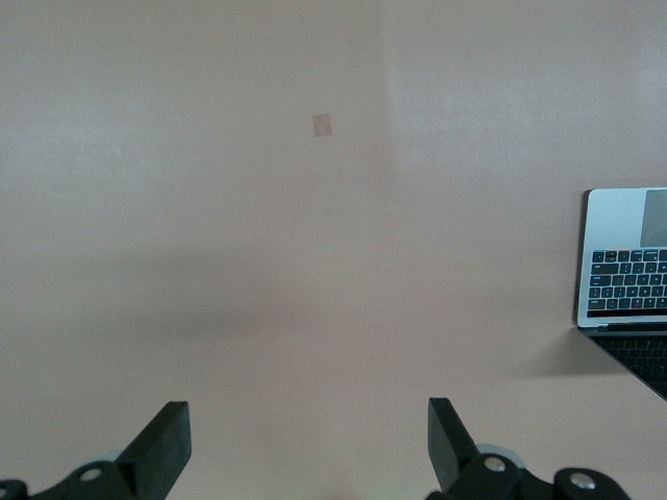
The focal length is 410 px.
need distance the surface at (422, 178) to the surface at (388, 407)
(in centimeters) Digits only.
36.3
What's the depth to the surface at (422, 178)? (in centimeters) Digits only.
57.8
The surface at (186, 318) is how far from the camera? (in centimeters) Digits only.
61.9
